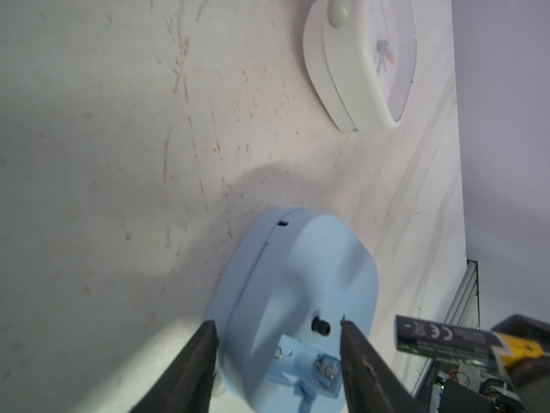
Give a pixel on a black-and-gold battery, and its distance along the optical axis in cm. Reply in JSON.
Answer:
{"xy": [457, 340], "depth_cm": 9.2}

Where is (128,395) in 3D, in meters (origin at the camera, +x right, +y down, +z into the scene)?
(-0.060, 0.073, 0.098)

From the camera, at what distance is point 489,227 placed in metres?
0.477

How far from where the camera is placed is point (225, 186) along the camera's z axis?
120 mm

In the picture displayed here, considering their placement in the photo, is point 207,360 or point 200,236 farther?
point 200,236

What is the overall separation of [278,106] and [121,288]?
0.384ft

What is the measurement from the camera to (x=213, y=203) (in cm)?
11.7

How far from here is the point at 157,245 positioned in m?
0.102

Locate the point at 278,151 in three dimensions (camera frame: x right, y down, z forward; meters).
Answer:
(0.002, -0.031, 0.142)

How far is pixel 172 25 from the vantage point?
10.2 centimetres

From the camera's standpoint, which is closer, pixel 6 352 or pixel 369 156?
pixel 6 352

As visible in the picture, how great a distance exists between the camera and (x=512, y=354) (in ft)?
0.279

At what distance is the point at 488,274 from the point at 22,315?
71.4 centimetres

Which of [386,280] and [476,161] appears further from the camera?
[476,161]

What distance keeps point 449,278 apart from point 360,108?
38.4 cm

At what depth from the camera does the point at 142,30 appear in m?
0.095

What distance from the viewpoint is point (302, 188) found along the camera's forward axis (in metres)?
0.156

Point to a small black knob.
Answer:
(321, 326)

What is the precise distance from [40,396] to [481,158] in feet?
2.068
